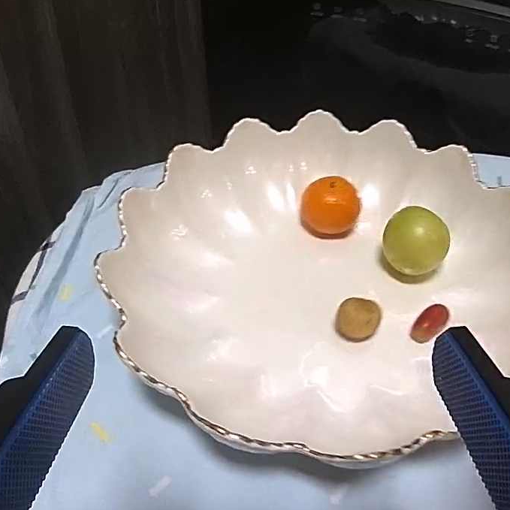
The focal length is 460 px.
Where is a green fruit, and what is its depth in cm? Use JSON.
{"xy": [416, 240], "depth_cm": 29.3}
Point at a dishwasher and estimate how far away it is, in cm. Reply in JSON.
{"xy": [418, 55], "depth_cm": 50.4}
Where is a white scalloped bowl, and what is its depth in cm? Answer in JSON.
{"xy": [209, 295], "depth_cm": 30.8}
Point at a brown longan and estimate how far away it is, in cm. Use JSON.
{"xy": [359, 318], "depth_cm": 27.0}
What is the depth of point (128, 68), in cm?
57.4
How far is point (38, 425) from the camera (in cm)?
7.6
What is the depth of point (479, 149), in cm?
53.8
